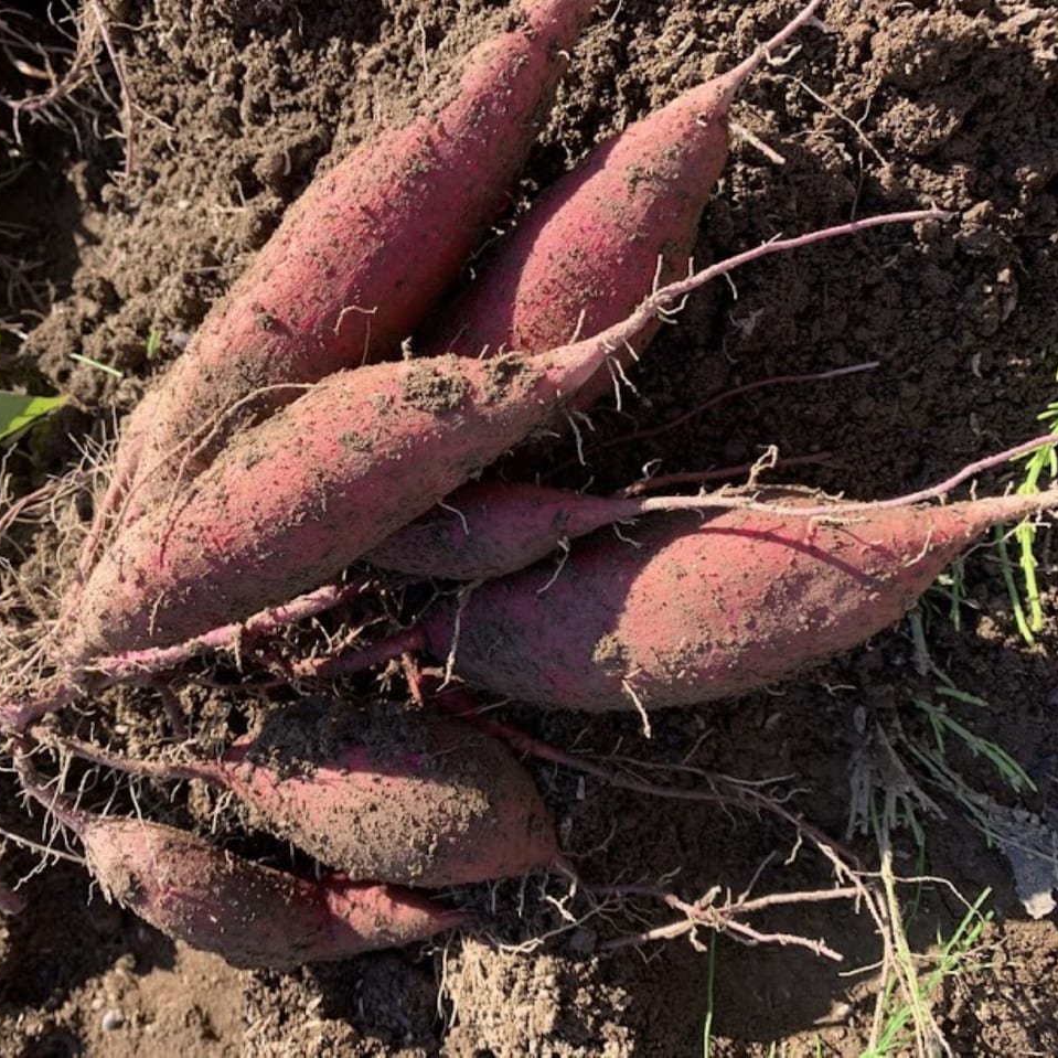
### Distance of the spot at (x=502, y=896) from the lens?
45.8 centimeters

### Distance of the sweet potato at (x=334, y=479) from the lens?
37.9 centimeters

### Distance of the spot at (x=979, y=366) from the lens?
42.8 centimeters

### Distance of the spot at (x=247, y=763) from the lens?
44.8 centimeters

### Distance of the spot at (x=252, y=109) from the lens?
46.3 centimeters

### Estimate the distance that separates the spot at (x=502, y=896) and the sweet potato at (x=334, y=479).
17.0 centimeters

